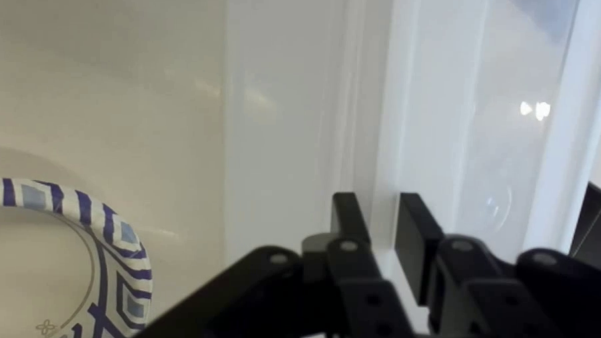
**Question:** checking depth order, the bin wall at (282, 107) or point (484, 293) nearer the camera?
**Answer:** Point (484, 293)

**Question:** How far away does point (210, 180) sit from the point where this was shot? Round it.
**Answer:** ~31 centimeters

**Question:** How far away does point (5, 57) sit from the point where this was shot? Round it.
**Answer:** ~23 centimeters

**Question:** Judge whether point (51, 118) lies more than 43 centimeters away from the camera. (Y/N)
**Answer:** N

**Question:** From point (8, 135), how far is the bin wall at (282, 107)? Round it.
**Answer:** ~15 centimeters

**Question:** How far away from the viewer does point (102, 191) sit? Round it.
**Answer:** ~28 centimeters

